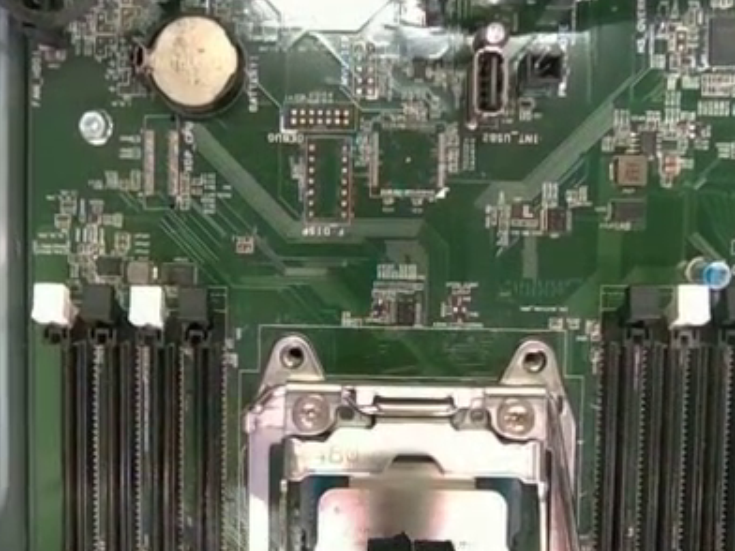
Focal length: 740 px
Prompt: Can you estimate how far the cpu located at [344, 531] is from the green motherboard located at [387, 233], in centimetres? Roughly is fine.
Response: ~7 centimeters

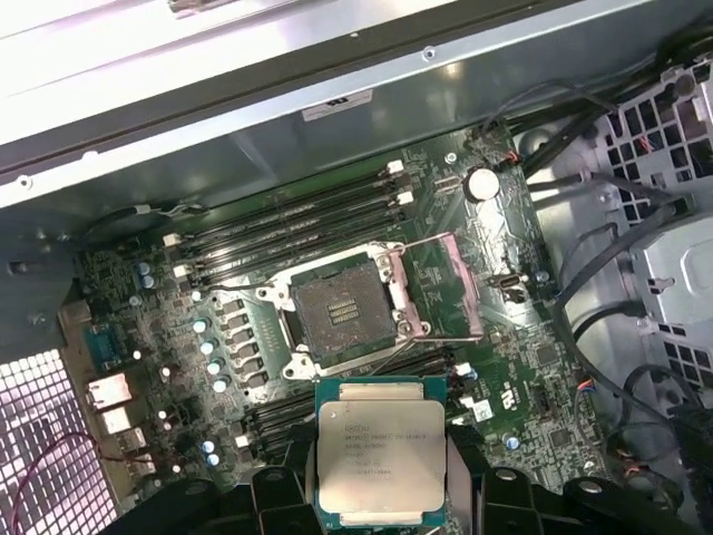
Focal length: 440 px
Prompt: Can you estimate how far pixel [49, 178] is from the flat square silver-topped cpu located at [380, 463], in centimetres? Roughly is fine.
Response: ~14 centimeters

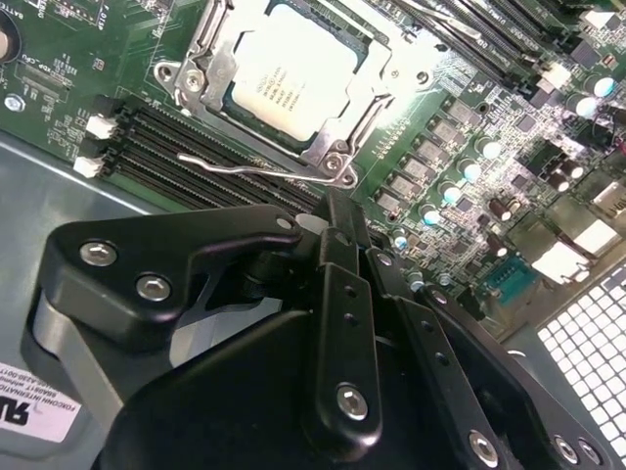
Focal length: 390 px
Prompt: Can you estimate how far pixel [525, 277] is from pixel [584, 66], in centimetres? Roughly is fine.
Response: ~11 centimeters

